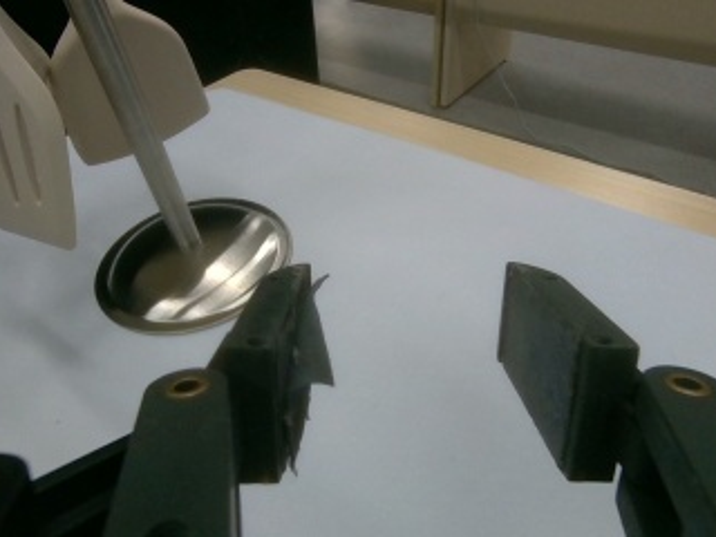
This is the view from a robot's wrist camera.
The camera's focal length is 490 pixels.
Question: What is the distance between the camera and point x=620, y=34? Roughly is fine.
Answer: roughly 54 inches

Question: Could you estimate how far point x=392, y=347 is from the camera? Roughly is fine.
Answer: roughly 12 inches

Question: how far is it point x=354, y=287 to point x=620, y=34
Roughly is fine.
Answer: roughly 56 inches

